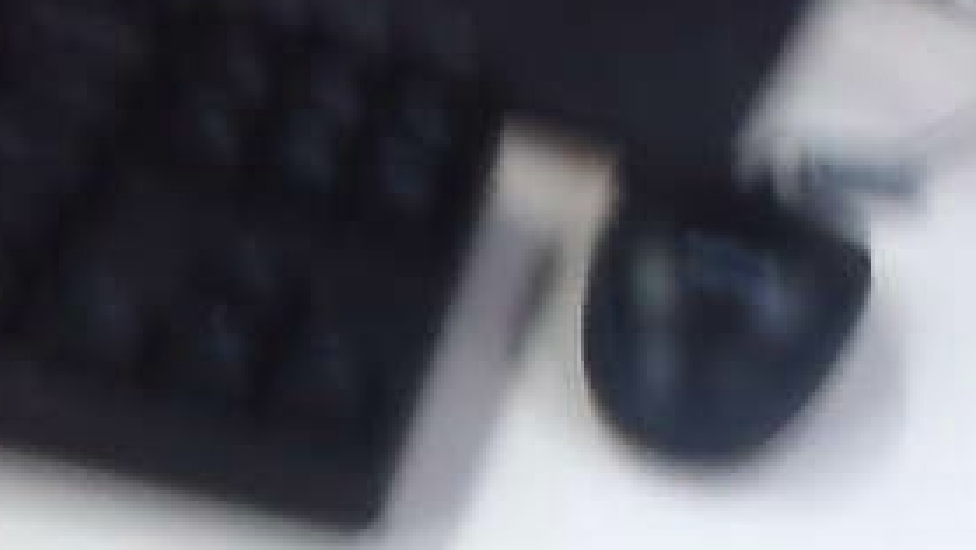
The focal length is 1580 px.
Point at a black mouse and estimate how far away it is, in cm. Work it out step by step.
Position in the image: (722, 296)
Opposite edges: (592, 273), (835, 362)
Size in the image = √((835 - 592)² + (362 - 273)²) = 259 px
True size ≈ 5.5 cm
Depth = focal length × true size / size in the image = 1580 × 5.5 / 259 = 33.6 cm
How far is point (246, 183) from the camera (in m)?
0.315
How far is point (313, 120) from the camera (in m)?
0.326
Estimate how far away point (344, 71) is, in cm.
34.1
